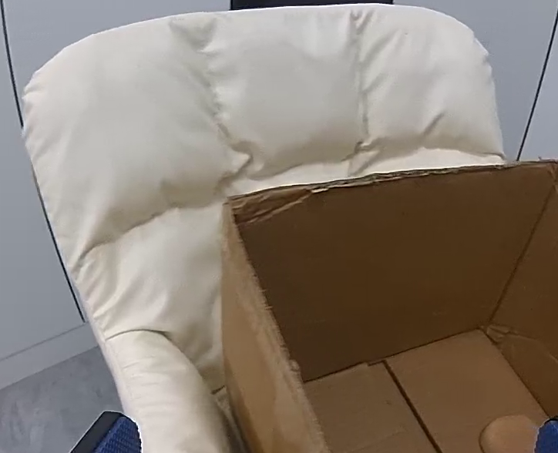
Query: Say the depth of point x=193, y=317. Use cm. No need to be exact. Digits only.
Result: 38
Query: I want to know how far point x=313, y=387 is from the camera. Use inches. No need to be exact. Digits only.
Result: 16
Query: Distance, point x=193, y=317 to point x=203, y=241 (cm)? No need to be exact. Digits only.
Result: 7
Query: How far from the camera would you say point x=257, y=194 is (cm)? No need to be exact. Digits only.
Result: 28
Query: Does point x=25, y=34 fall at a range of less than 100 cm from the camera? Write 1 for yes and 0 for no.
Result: 1
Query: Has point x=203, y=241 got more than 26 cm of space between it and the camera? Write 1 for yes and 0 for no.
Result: 1
